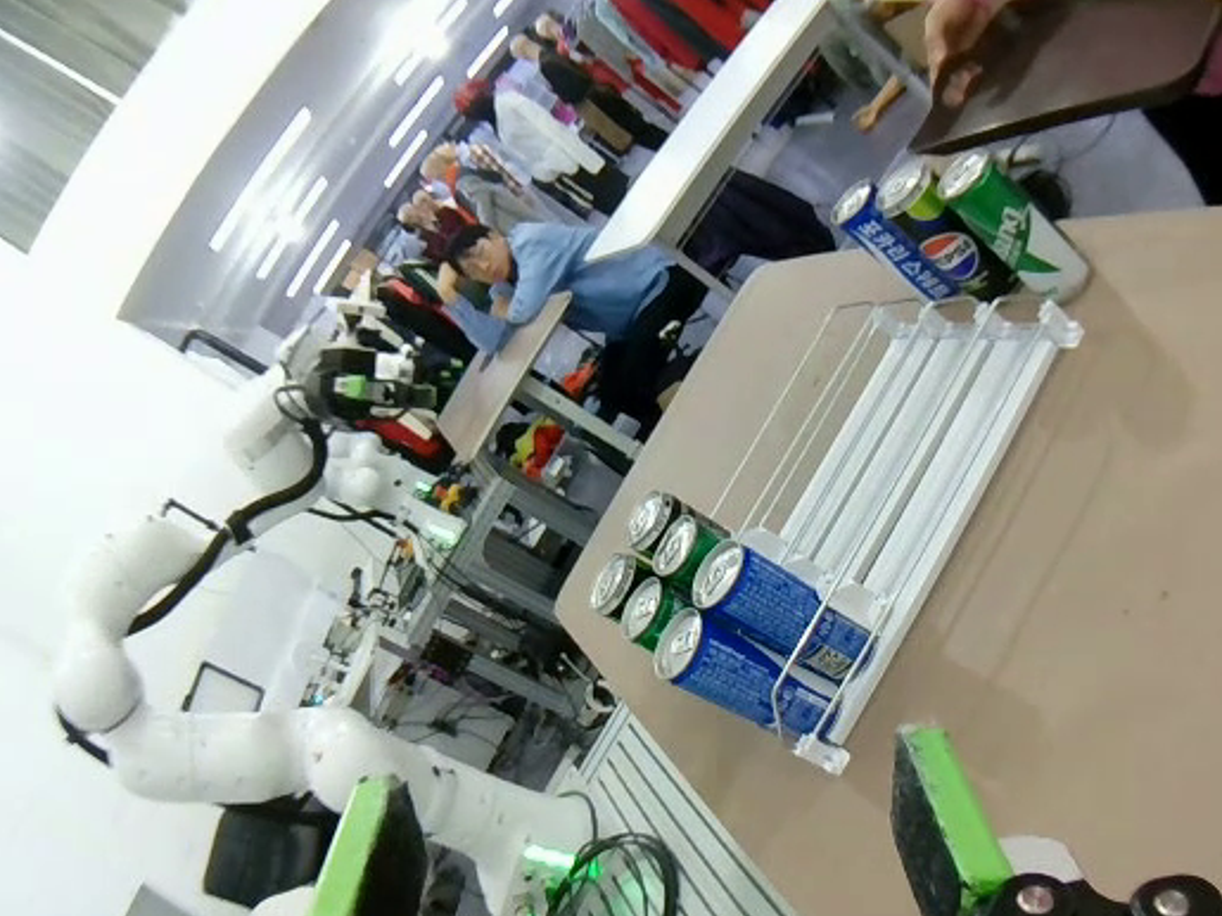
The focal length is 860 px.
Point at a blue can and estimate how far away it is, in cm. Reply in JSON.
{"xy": [741, 587], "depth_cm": 55.8}
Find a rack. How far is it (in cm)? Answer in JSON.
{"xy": [867, 501], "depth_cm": 71.7}
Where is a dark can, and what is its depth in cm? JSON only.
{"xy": [855, 217], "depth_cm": 72.1}
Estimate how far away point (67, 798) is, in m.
3.035
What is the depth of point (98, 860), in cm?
299.4
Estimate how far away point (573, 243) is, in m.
2.695
